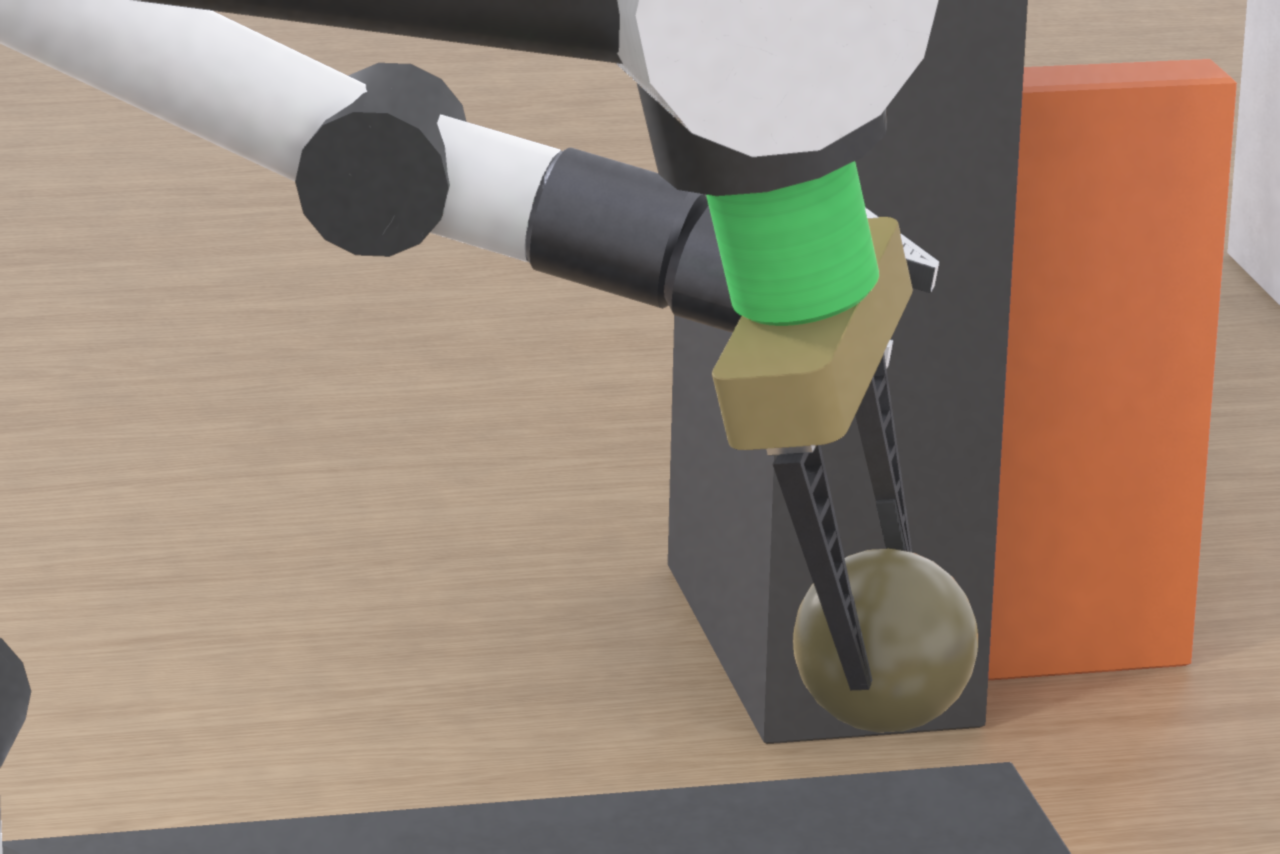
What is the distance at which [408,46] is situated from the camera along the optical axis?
551.2 cm

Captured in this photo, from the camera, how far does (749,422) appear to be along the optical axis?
1.435 m

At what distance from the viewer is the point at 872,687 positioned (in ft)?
4.944

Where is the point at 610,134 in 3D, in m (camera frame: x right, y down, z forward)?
(-0.036, -0.359, 5.190)

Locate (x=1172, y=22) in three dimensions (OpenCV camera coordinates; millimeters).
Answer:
(716, -544, 5690)

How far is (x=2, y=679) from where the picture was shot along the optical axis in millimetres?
1755

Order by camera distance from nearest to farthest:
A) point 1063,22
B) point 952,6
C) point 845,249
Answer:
point 845,249, point 952,6, point 1063,22

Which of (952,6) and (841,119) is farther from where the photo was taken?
(952,6)

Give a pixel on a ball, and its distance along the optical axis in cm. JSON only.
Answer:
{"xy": [898, 643], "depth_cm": 150.3}

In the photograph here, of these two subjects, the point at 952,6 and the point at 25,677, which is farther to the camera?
the point at 952,6

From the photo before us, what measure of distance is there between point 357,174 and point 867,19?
1.117 ft

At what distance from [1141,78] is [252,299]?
134.9 cm

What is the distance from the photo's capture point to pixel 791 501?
1450 millimetres

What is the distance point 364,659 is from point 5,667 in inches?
79.57

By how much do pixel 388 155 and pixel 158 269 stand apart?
10.103 ft

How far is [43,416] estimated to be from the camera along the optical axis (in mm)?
4299

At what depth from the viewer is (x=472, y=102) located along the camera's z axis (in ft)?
17.378

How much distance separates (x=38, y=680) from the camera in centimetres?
372.7
